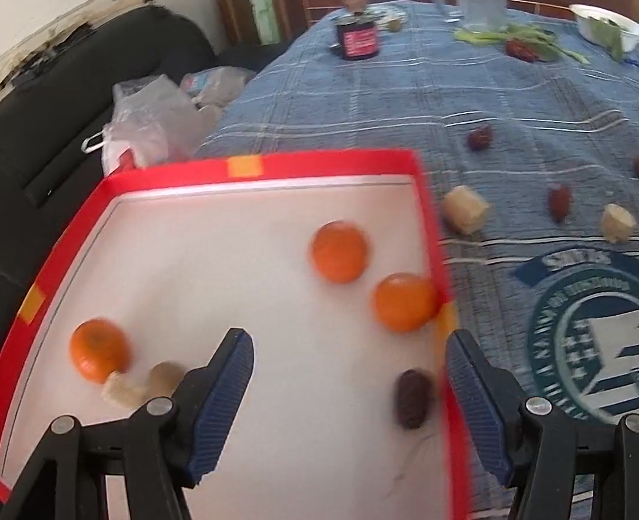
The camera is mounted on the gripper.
Which sits closer to the camera, the dark oval date at (413, 398) or the red-rimmed white tray at (259, 167), in this frame? Answer: The dark oval date.
So how far away from us is the blue plaid tablecloth at (558, 125) in this picture? Answer: 27.3cm.
depth from camera for pixel (367, 463) Answer: 13.8cm.
what is distance of pixel (473, 39) to the camera Answer: 41.7cm.
